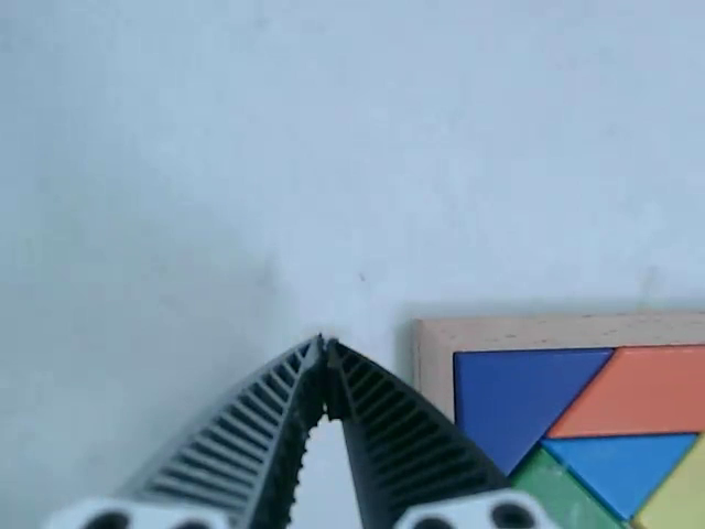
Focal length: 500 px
Operator: What depth would a depth sensor at the camera report for the wooden tray near (529, 332) in centimeters?
Robot: 15.3 centimetres
Operator: Please tell me the depth of the point at (655, 280) as seen from the camera. (in centimeters)
Robot: 15.9 centimetres
Operator: The point at (73, 297): more than 30 centimetres from the lens or not?
Robot: no
